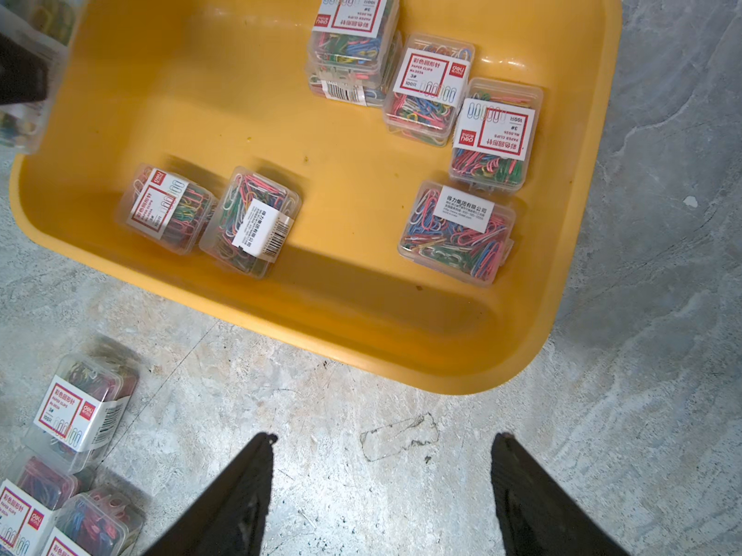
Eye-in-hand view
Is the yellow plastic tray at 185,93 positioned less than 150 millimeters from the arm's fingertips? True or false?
false
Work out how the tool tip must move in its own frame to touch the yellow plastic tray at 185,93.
176 millimeters left, 99 millimeters up, 258 millimeters forward
